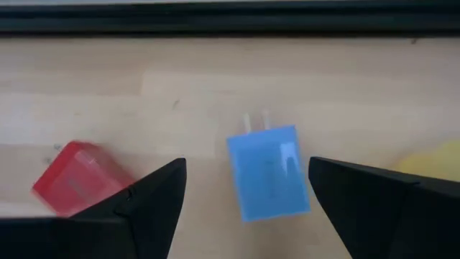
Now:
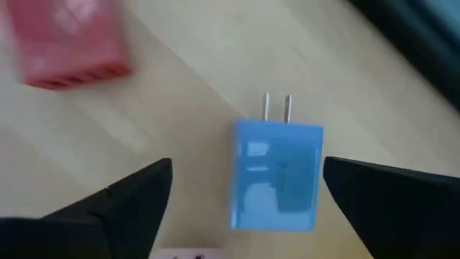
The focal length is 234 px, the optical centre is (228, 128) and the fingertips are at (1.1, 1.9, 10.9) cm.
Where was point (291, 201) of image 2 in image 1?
[283, 189]
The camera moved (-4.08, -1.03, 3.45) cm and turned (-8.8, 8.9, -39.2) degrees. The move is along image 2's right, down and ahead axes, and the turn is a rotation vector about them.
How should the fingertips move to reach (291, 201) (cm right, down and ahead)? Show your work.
Match in image 1: (283, 189)
Lens distortion: small
Corrected for the turn = (283, 189) rotated by (8.8, -8.9, 39.2) degrees = (210, 162)
Parallax in x = 210 - 291 = -81 px
Pixels from centre = 210 - 228 = -18 px
Depth = (focal length · move right - pixels from centre · move ahead) / parallax = (234 · (-4.08) - (-18) · 3.45) / (-81) = (-954.72 - (-62.1)) / (-81) = -892.62 / (-81) = 11.0 cm
Right of the camera = (x - centre x) · depth / focal length = (291 - 228) · 11.0 / 234 = 3.0 cm
Down from the camera = (y - centre y) · depth / focal length = (201 - 128) · 11.0 / 234 = 3.4 cm
Offset = (right, down, depth) - fingertips = (3.0, 3.4, 11.0) - (1.1, 1.9, 10.9) = (1.9, 1.5, 0.1) cm
Between the fingers? maybe
